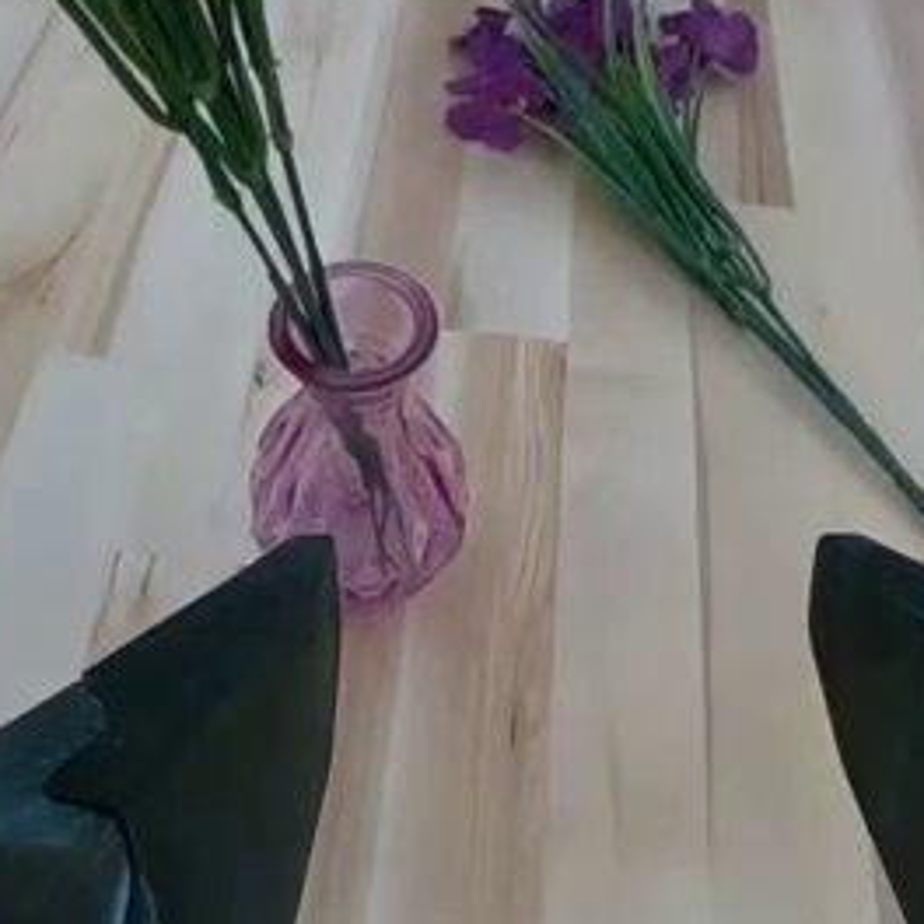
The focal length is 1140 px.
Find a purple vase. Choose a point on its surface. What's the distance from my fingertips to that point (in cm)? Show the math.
Where the fingertips would meet: at (578, 594), depth ≈ 11.0 cm
Purple vase: at (358, 470), depth ≈ 28.3 cm
Forward = object depth - fingertip depth = 28.3 - 11.0 = 17.3 cm
Right of the fingertips ≈ -3.9 cm
Down from the fingertips ≈ 0.0 cm
Total distance = sqrt(forward^2 + right^2 + down^2) = sqrt(17.3^2 + (-3.9)^2 + 0.0^2) = 17.7 cm
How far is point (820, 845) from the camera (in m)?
0.304
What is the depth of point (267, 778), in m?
0.080
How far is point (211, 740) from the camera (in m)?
0.069
